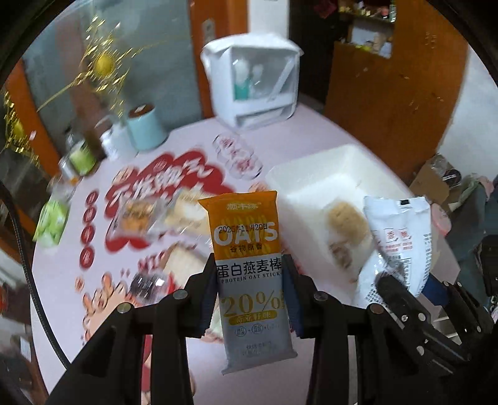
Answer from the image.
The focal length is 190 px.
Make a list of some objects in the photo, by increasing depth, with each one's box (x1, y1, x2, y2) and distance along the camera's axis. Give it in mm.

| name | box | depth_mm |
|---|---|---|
| orange snack packet | [199, 191, 281, 260] | 113 |
| packaged round bread | [323, 199, 372, 283] | 329 |
| white plastic tray | [266, 144, 411, 304] | 417 |
| white storage box | [200, 33, 302, 129] | 465 |
| light blue canister | [128, 104, 169, 151] | 503 |

